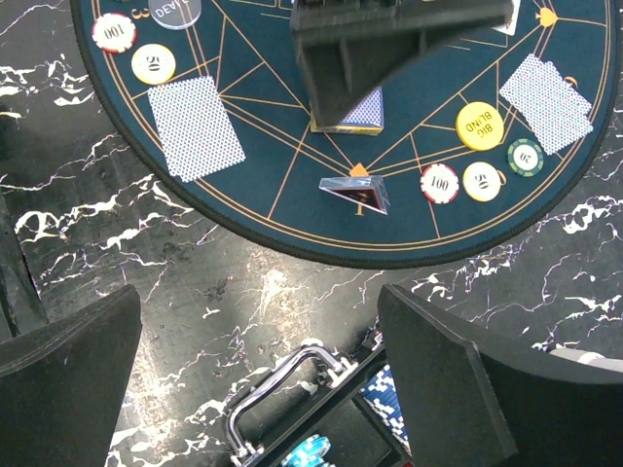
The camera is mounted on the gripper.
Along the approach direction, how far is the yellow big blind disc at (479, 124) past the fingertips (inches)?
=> ~11.0in
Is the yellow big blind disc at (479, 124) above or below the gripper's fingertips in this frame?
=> above
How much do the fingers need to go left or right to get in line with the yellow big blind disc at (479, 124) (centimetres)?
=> 22.3cm right
